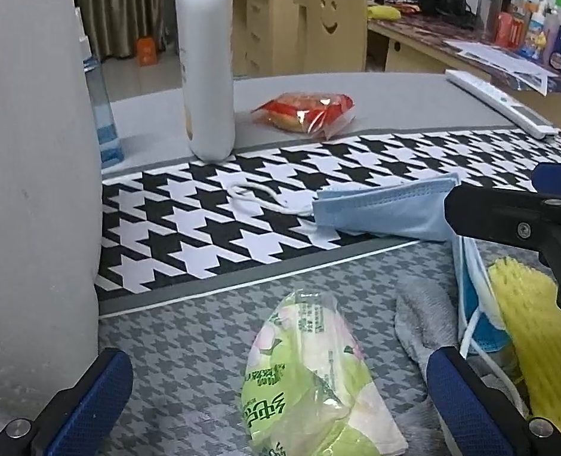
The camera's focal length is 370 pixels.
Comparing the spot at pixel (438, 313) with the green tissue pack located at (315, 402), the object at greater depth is the spot at pixel (438, 313).
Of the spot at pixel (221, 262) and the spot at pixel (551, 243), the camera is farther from the spot at pixel (221, 262).
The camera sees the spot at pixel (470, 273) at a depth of 146 mm.
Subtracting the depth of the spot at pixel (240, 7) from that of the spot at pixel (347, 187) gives -1735 mm.
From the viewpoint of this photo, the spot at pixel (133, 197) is 236 mm away.
